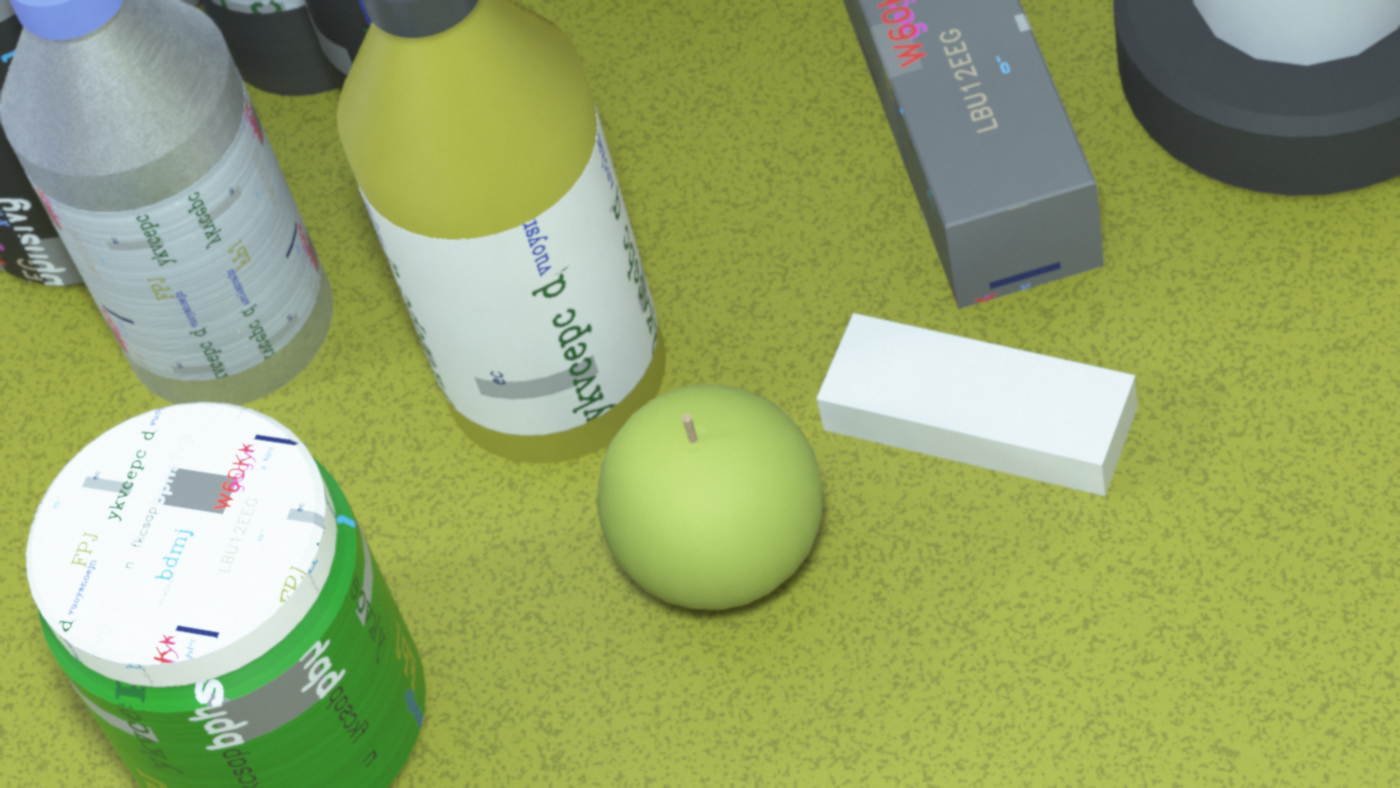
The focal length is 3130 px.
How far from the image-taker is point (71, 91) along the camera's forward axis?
82.6 cm

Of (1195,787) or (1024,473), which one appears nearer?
(1195,787)

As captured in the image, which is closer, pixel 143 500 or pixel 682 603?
pixel 143 500

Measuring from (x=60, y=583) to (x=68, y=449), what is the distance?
15.8cm

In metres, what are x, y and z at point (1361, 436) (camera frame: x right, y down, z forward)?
(0.181, 0.012, 0.857)

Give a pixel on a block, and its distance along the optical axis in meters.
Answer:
[979, 403], 0.864 meters

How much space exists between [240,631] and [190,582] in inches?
0.79

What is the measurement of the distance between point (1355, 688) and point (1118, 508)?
84 mm

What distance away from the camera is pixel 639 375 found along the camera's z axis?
88.7cm

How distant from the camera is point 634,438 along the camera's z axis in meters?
0.83

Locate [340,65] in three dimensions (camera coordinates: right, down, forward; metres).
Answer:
(-0.105, -0.096, 0.916)

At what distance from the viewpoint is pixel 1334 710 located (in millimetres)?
811

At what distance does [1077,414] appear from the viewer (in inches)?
33.73

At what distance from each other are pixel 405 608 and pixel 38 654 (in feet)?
0.35

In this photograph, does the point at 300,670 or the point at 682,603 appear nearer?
the point at 300,670

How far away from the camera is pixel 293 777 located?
0.81m

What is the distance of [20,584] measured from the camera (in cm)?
90.1

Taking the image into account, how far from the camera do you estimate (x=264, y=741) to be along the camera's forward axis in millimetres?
788
